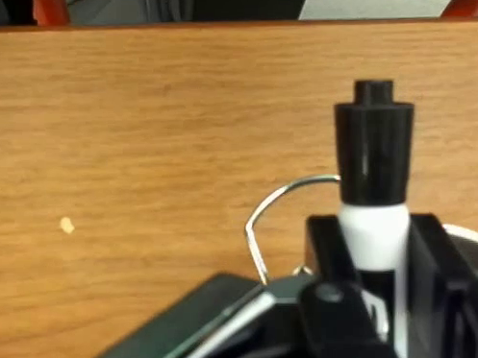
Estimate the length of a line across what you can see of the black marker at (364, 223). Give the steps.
True size ~ 1.6 cm
Edge pixels: (339, 223), (409, 223)
Size in pixels = 409 - 339 = 70 px
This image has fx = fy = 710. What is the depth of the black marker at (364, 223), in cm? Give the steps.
Depth = focal length * true size / size in pixels = 710 * 1.6 / 70 = 16.2 cm
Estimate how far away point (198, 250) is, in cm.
24.0
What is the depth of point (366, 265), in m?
0.159
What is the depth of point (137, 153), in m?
0.246
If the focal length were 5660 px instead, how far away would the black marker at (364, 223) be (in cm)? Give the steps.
Depth = focal length * true size / size in pixels = 5660 * 1.6 / 70 = 129.4 cm
